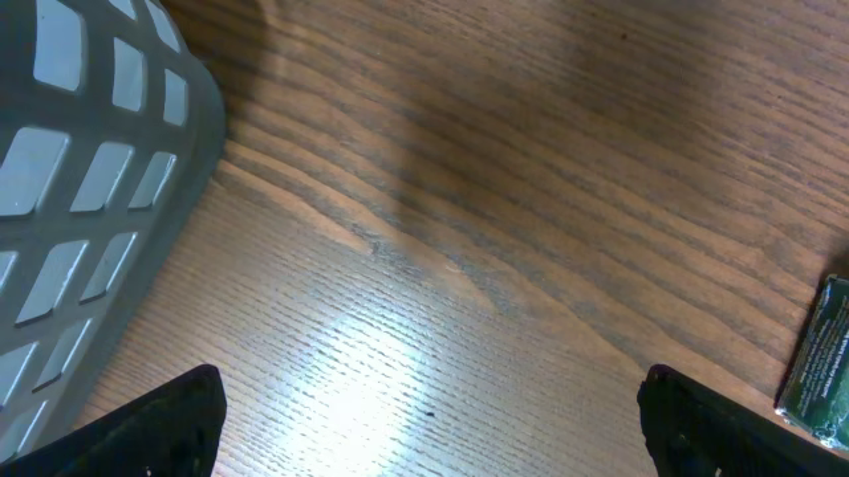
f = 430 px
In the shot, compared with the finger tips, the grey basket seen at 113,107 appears higher.
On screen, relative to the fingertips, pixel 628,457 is lower.
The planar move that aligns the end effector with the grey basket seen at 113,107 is 0.088 metres to the left and 0.053 metres up.
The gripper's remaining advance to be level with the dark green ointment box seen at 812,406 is 0.055 metres.
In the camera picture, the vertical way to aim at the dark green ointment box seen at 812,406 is down.
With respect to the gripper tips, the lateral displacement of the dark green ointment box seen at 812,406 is 0.155 metres to the right.
